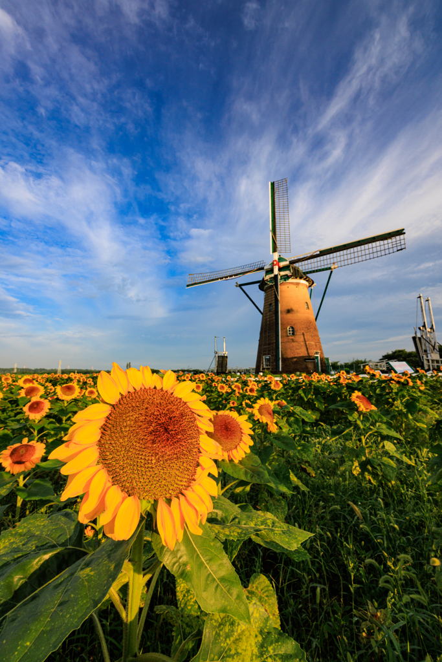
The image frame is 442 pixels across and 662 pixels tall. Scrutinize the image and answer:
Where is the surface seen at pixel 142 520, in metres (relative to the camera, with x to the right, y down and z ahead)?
(-0.27, 0.65, 1.02)

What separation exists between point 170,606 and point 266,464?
1.40 meters

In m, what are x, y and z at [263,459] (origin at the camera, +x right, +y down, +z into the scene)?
(0.39, 1.19, 2.76)

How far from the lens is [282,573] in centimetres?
242

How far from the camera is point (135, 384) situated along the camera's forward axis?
1.13 m

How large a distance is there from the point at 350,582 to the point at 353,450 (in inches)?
73.3

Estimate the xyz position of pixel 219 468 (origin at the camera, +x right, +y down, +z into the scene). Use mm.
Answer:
(-14, 975, 2115)

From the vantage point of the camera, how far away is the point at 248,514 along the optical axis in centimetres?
145

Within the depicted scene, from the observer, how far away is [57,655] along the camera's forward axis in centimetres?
170

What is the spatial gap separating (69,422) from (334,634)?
128 inches

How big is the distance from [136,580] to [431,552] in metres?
2.69

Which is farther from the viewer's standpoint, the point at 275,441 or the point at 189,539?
the point at 275,441

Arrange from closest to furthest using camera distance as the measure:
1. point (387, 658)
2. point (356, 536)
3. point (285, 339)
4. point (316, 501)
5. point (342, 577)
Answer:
1. point (387, 658)
2. point (342, 577)
3. point (356, 536)
4. point (316, 501)
5. point (285, 339)

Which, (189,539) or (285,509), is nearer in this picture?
(189,539)

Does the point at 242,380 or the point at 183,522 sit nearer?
the point at 183,522

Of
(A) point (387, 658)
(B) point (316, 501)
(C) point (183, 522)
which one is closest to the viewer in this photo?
(C) point (183, 522)

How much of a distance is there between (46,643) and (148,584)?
1.90 metres

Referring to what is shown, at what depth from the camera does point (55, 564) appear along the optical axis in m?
1.07

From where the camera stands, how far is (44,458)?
9.23 feet

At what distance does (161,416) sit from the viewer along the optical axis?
1037 millimetres

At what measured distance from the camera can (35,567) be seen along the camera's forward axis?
1.01 metres

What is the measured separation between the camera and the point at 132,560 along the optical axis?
108 cm

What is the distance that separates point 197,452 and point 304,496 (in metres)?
3.16
